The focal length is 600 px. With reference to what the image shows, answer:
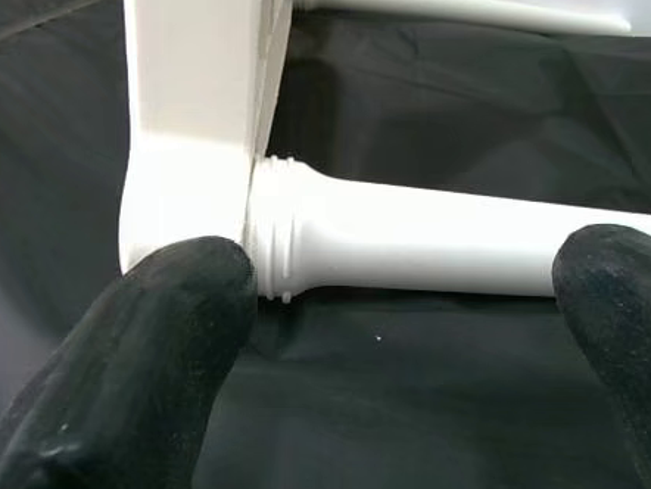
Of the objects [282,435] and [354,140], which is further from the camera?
[354,140]

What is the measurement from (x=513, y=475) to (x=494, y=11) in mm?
595

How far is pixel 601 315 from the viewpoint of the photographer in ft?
0.278

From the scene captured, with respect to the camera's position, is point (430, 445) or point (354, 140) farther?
point (354, 140)

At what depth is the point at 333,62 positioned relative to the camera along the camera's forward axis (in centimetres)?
45.4

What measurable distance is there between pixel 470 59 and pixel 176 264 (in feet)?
1.498

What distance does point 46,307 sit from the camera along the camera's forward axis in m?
0.185

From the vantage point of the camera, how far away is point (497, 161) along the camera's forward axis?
1.028 ft

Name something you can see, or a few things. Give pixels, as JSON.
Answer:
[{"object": "ribbed joint", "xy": [277, 227]}]

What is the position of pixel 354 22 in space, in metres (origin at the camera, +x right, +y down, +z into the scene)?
(0.028, -0.218, 0.583)

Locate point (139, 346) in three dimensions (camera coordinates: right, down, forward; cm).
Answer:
(-2.0, 1.1, 6.8)

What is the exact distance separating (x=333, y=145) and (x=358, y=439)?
0.188 m

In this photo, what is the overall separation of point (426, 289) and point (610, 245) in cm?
11.8

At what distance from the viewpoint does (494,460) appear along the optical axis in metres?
0.152

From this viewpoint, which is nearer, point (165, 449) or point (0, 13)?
point (165, 449)

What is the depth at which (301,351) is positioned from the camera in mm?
179

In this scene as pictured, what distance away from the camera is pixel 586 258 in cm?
8.9

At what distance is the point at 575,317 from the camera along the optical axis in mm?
93
